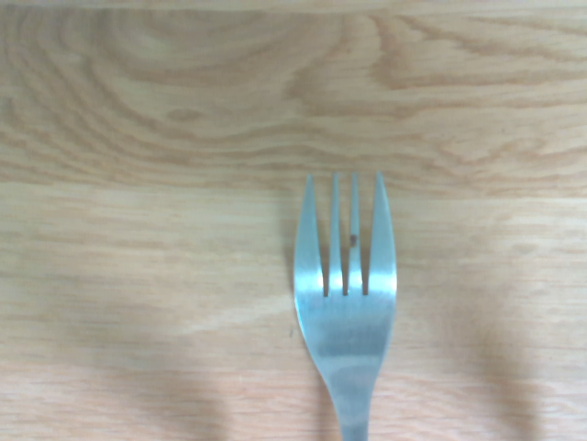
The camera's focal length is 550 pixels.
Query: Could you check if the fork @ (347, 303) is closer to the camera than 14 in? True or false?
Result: true
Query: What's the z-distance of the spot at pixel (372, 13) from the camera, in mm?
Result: Somewhere near 170 mm.
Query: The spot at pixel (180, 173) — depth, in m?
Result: Around 0.169 m.
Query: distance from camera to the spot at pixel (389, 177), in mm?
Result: Maybe 168 mm.
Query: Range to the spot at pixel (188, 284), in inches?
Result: Roughly 6.6 in.
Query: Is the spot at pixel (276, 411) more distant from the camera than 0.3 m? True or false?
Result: false
